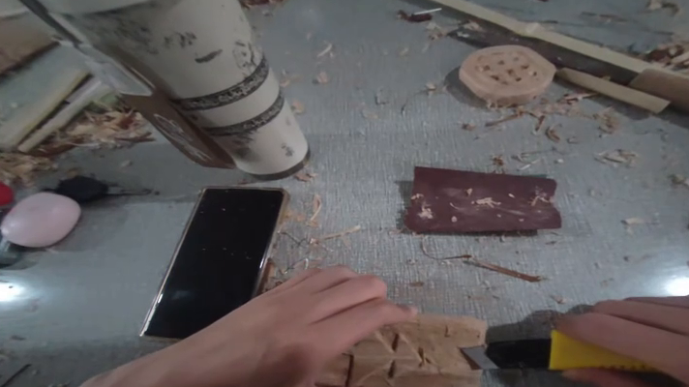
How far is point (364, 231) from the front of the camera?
244 mm

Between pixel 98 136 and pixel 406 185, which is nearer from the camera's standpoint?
pixel 406 185

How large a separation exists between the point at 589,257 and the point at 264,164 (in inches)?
10.50

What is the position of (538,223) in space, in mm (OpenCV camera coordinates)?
(140, 27, 203)

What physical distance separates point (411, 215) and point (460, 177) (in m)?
0.057

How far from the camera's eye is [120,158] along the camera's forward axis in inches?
13.92

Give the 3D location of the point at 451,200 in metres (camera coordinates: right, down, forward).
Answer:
(0.086, 0.007, 0.241)

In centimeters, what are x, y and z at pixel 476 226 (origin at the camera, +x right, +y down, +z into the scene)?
(9.8, 3.1, 21.5)

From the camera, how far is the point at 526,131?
0.278 m

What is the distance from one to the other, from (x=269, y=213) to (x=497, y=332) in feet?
0.679

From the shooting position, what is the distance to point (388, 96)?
342mm

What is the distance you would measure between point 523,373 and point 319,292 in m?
0.146

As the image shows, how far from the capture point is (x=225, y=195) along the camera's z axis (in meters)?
0.282

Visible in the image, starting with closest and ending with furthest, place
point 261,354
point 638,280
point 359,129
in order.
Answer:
point 261,354 → point 638,280 → point 359,129

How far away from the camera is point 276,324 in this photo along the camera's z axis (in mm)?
143

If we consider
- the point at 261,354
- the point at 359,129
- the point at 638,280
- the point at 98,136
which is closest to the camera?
the point at 261,354

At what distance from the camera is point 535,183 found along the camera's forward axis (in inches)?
9.11

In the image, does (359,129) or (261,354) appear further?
(359,129)

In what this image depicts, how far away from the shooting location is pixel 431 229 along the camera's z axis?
0.225 m

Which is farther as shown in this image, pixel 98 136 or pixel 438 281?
pixel 98 136

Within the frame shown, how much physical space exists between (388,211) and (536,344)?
16.3 centimetres

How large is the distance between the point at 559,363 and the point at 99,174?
427 millimetres

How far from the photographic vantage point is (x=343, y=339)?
5.22 inches
